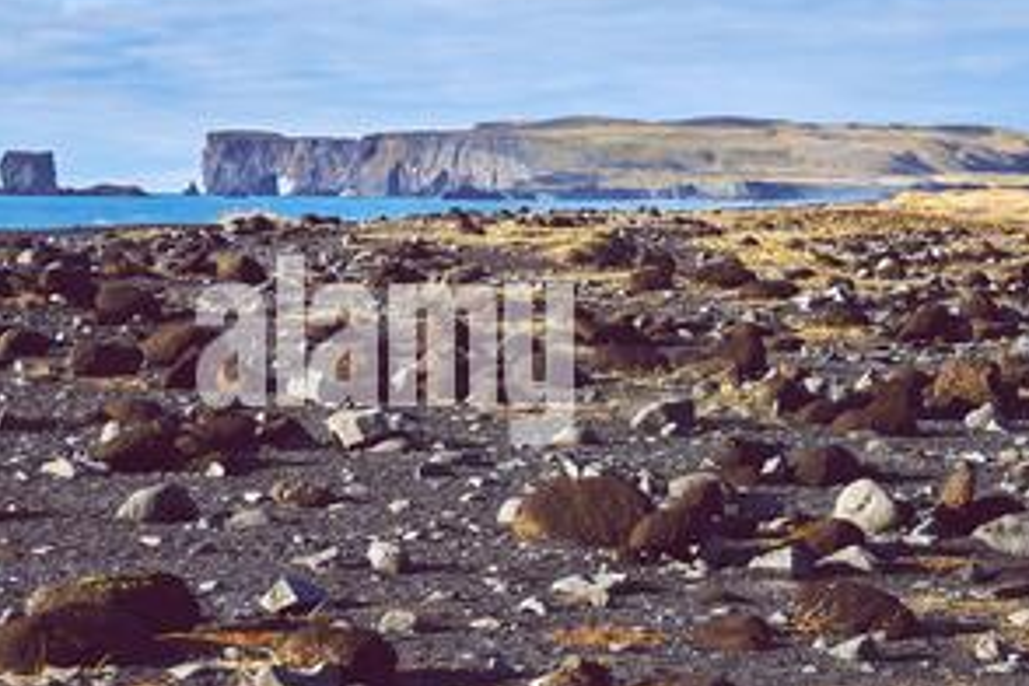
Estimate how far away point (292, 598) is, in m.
10.367
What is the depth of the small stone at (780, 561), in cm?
1129.7
